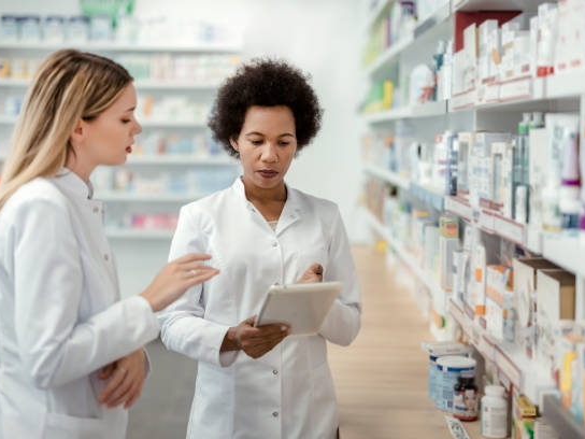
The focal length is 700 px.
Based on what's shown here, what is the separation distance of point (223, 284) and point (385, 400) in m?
0.87

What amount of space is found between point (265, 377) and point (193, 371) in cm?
371

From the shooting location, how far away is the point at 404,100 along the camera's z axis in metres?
4.10

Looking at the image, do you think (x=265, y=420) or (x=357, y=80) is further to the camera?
(x=357, y=80)

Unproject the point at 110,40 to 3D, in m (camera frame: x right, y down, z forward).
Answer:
(-1.78, -1.75, 6.81)

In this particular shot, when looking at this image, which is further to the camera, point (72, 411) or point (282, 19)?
point (282, 19)

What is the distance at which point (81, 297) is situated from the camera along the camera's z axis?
1.61m

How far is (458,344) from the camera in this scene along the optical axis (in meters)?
2.57

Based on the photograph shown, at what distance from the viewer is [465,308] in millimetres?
2446

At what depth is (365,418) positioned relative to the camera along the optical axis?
2.38 metres

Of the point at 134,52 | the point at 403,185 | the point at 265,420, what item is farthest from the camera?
the point at 134,52

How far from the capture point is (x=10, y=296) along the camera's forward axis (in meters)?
1.57

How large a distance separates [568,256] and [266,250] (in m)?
0.90

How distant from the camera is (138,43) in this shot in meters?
6.74

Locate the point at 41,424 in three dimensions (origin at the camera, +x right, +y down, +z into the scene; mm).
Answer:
(-570, 465, 1586)

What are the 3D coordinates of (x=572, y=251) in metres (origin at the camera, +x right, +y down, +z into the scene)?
(0.57, 0.06, 1.42)

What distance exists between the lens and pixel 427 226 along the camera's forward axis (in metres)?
3.39

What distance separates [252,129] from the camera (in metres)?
2.10

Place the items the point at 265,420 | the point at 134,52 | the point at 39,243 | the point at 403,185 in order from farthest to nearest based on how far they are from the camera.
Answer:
the point at 134,52 → the point at 403,185 → the point at 265,420 → the point at 39,243

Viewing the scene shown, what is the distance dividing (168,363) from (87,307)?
437cm

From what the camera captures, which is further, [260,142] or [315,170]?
[315,170]

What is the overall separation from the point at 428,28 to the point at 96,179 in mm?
4615

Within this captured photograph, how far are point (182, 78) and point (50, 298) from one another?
5.54 metres
